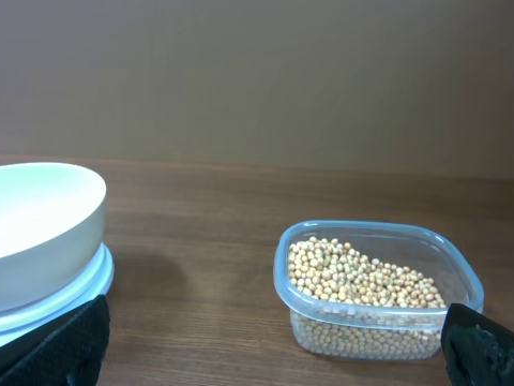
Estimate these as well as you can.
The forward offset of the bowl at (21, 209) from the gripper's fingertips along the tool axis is 0.238 m.
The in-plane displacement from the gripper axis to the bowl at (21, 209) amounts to 0.262 m left and 0.090 m down.
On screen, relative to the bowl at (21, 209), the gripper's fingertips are lower.
